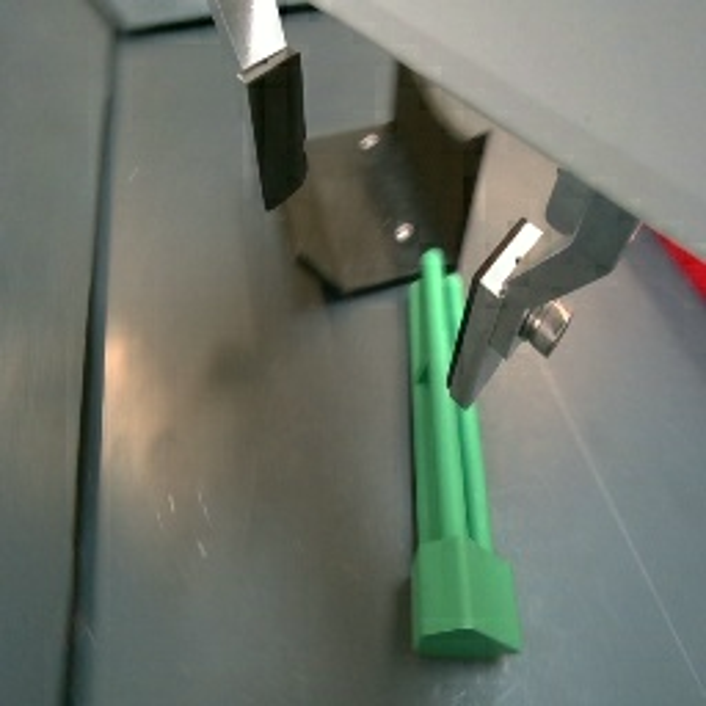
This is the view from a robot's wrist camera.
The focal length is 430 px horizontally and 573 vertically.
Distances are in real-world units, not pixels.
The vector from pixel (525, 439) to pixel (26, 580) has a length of 232mm.
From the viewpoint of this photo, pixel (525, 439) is 225mm away.
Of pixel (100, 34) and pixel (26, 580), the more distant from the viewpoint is pixel (100, 34).
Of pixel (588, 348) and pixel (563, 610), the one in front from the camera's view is pixel (563, 610).
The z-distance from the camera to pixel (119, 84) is 373mm.
